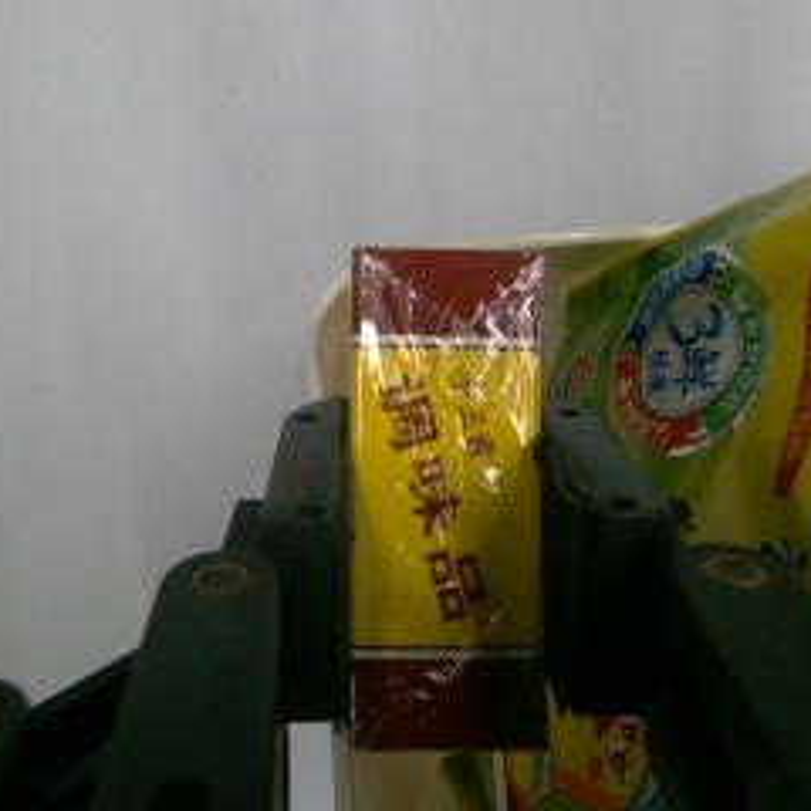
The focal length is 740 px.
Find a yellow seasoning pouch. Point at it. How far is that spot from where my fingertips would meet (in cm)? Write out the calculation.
Where the fingertips would meet: pixel (425, 448), depth ≈ 11.2 cm
Yellow seasoning pouch: pixel (444, 674), depth ≈ 9.2 cm
Ahead = object depth − fingertip depth = 9.2 − 11.2 = -2.0 cm
Right of the fingertips ≈ 0.1 cm
Down from the fingertips ≈ 2.7 cm
Total distance = √(ahead² + right² + down²) = √((-2.0)² + 0.1² + 2.7²) = 3.4 cm
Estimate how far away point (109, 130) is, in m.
0.21
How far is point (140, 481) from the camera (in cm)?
21.6
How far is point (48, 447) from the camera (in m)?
0.21
